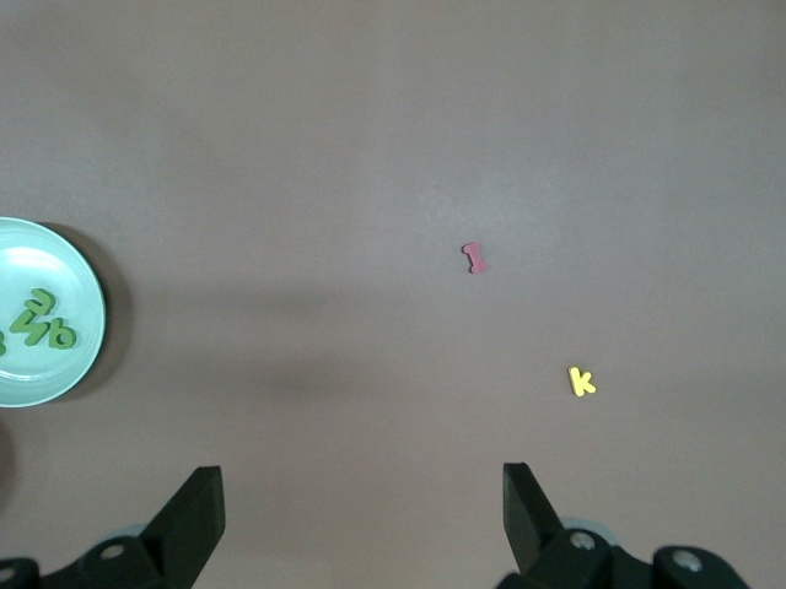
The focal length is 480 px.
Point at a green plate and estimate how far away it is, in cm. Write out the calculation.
Location: (53, 312)
Edge pixels: (52, 232), (52, 398)
Size in the image = 398 - 232 = 166 px
Real size ~ 18.3 cm
Distance = focal length * real size / size in the image = 480 * 18.3 / 166 = 52.9 cm
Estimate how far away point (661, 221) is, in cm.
53.3
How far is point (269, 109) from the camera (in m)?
0.52
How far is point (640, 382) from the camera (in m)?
0.55
